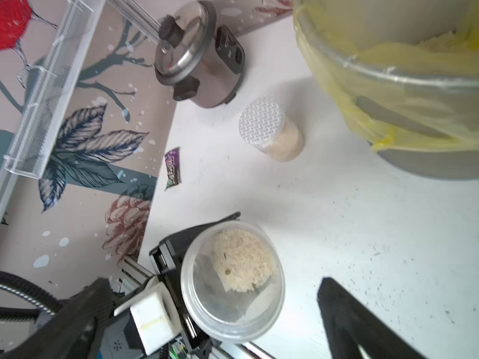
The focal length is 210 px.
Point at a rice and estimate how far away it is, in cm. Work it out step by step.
Location: (240, 258)
Edge pixels: (213, 265), (273, 252)
Apparent size = sqrt((273 - 213)^2 + (265 - 252)^2) = 61 px
Actual size ≈ 5.8 cm
Distance = focal length * actual size / apparent size = 210 * 5.8 / 61 = 20.0 cm
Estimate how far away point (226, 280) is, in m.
0.202
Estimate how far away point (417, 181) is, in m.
0.316
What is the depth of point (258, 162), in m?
0.495
